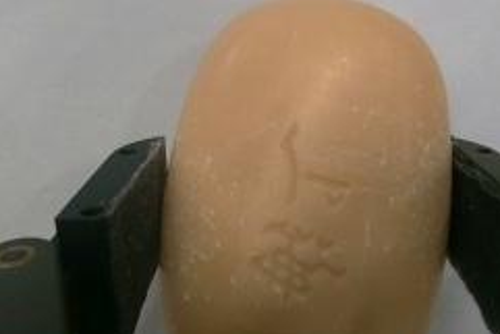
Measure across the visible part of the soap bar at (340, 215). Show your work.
True size: about 5.8 cm
Edge pixels: (164, 201), (447, 225)
Size in the image = sqrt((447 - 164)^2 + (225 - 201)^2) = 284 px
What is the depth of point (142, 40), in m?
0.119
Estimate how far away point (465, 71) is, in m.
0.119
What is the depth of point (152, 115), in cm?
11.7
